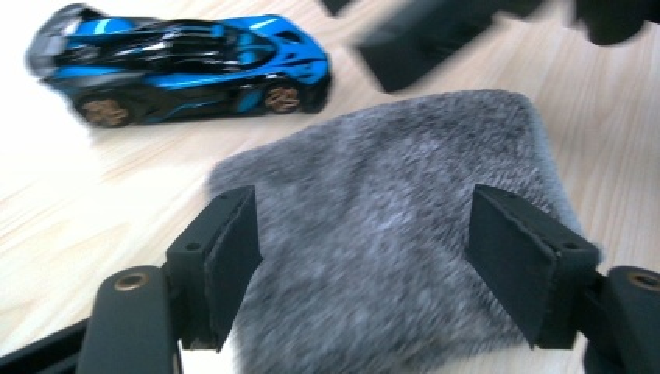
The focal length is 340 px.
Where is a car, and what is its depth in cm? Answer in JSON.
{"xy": [140, 69], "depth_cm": 17.2}
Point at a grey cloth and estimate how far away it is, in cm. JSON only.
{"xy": [369, 301], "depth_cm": 12.3}
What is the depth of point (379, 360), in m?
0.109
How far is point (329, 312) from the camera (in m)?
0.120
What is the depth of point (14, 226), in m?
0.145
